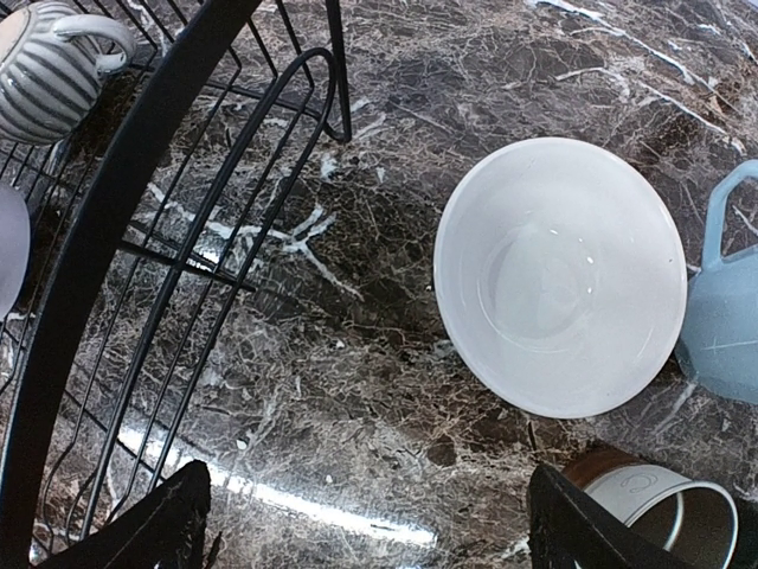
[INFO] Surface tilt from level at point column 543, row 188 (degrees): 42 degrees
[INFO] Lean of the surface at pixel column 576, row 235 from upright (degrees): 21 degrees
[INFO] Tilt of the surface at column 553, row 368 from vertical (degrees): 21 degrees
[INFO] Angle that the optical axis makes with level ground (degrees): 82 degrees
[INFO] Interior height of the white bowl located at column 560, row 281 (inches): 2.0 in
